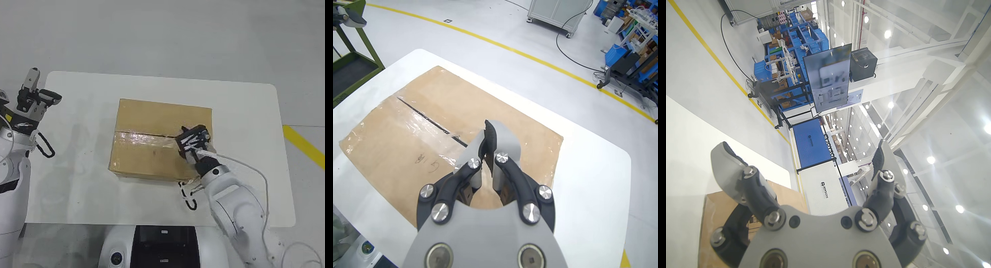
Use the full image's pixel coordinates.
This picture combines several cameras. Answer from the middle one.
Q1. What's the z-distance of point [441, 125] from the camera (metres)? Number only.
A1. 0.21

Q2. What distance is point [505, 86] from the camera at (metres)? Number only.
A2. 1.44

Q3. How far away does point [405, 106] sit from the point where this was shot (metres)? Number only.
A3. 0.22

